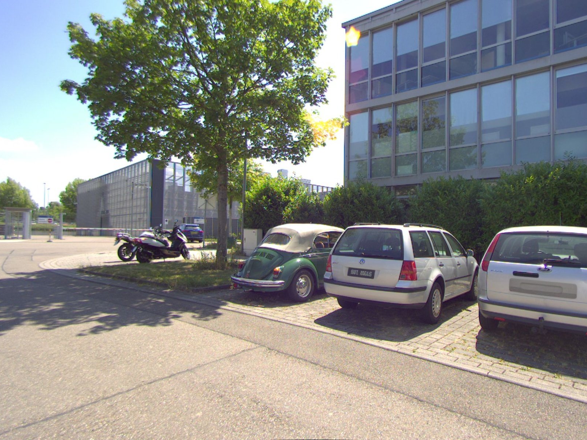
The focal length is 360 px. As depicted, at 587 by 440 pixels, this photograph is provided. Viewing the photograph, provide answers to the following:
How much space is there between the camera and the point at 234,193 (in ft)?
69.9

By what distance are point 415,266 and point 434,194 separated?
22.4 feet

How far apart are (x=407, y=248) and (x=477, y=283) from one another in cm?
100

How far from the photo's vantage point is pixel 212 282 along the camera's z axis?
26.2ft

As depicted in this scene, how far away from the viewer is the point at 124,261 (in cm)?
1123

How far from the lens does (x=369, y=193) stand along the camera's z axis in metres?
12.2

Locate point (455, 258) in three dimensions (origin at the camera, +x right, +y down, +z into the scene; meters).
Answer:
(3.00, 0.68, 6.49)

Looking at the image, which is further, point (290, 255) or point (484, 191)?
point (484, 191)

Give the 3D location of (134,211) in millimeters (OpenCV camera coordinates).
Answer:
(-19664, -1027, 46424)

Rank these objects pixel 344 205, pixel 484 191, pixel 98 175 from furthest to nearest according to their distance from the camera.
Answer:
pixel 98 175 → pixel 344 205 → pixel 484 191

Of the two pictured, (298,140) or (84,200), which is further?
(84,200)

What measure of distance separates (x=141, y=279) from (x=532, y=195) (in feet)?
32.2

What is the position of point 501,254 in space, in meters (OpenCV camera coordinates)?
(2.73, 0.43, 4.56)

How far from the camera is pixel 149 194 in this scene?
4394 centimetres

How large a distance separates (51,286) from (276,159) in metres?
7.08

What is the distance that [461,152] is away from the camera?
1411cm

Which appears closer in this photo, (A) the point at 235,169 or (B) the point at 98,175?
(A) the point at 235,169

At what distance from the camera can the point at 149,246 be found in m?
12.5

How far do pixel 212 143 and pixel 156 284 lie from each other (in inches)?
168

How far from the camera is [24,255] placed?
14369 millimetres

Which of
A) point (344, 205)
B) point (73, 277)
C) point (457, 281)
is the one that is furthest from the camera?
point (344, 205)

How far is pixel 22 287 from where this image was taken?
7808mm

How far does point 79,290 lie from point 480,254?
24.8 ft
